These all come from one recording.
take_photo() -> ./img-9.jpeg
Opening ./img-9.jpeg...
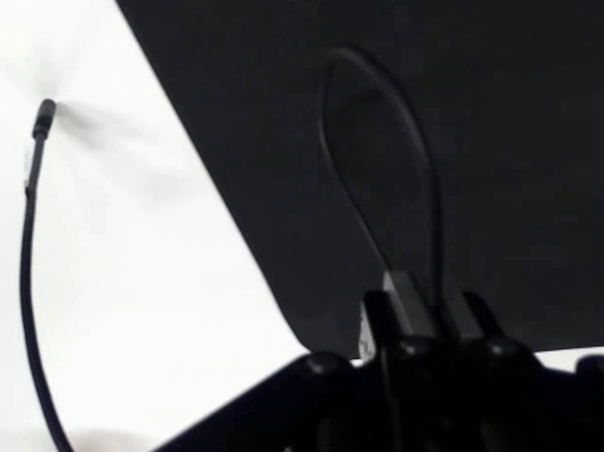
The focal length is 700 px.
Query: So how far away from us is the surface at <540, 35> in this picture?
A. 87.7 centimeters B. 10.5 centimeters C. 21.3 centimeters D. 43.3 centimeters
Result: C. 21.3 centimeters
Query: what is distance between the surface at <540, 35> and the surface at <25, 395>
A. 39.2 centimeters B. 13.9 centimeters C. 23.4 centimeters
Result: A. 39.2 centimeters
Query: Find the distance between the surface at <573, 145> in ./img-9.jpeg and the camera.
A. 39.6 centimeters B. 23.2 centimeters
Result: B. 23.2 centimeters
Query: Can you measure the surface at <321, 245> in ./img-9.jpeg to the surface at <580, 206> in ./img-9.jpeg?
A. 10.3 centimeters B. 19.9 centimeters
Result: A. 10.3 centimeters
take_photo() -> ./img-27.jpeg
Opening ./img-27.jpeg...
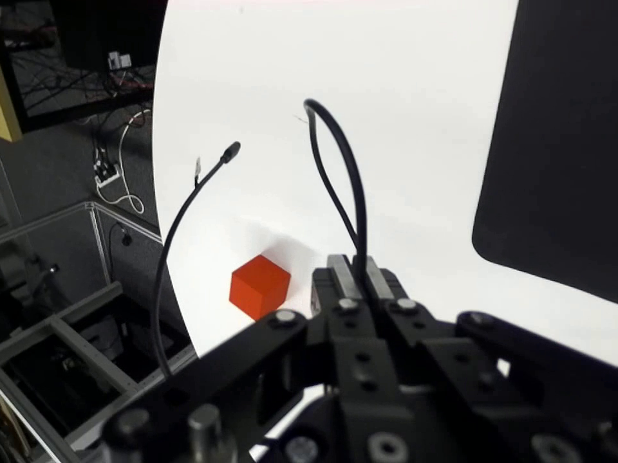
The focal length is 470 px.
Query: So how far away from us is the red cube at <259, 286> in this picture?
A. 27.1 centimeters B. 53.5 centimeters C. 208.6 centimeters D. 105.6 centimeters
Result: B. 53.5 centimeters
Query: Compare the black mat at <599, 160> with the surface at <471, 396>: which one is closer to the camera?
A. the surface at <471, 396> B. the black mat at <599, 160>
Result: A. the surface at <471, 396>
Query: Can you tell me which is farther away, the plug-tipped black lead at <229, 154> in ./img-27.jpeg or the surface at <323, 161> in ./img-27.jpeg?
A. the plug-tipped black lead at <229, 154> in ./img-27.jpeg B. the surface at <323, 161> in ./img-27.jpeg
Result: A. the plug-tipped black lead at <229, 154> in ./img-27.jpeg
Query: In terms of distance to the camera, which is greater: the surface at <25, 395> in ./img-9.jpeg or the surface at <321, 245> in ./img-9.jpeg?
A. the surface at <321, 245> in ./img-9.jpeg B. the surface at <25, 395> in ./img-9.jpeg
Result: B. the surface at <25, 395> in ./img-9.jpeg
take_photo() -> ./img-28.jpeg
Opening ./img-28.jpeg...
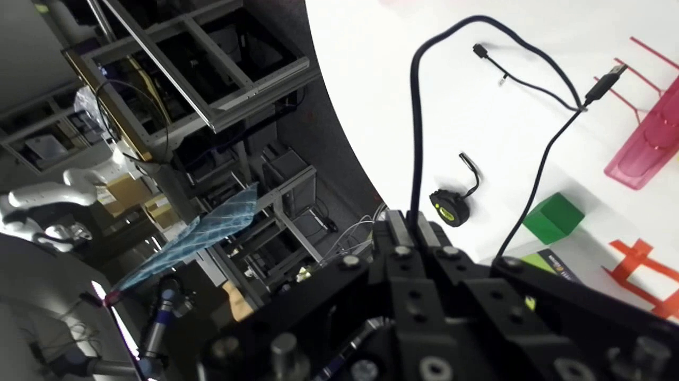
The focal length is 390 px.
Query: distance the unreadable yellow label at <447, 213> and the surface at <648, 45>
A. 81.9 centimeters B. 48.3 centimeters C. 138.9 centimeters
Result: B. 48.3 centimeters
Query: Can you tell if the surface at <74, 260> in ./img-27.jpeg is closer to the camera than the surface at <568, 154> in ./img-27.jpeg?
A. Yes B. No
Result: B. No
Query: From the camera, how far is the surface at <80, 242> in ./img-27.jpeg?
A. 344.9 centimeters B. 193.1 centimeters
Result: A. 344.9 centimeters
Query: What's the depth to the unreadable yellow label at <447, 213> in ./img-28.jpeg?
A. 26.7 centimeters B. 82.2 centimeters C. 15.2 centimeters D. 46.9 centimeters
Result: B. 82.2 centimeters
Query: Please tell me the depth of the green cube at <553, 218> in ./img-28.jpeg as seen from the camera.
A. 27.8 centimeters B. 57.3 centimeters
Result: B. 57.3 centimeters
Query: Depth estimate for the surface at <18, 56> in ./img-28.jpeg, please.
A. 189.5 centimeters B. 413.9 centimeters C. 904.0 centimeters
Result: B. 413.9 centimeters
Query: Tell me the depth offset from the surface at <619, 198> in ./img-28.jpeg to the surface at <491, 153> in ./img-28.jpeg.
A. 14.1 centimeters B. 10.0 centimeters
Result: A. 14.1 centimeters
